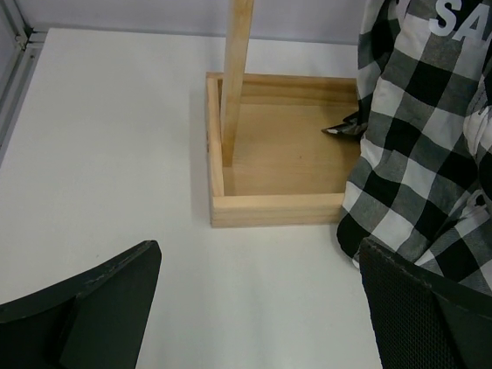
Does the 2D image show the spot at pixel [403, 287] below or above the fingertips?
below
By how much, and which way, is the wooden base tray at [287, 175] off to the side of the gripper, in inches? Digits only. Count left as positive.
-1.7
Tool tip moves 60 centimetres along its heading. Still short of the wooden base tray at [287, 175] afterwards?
no
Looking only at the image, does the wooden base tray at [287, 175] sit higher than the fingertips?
yes
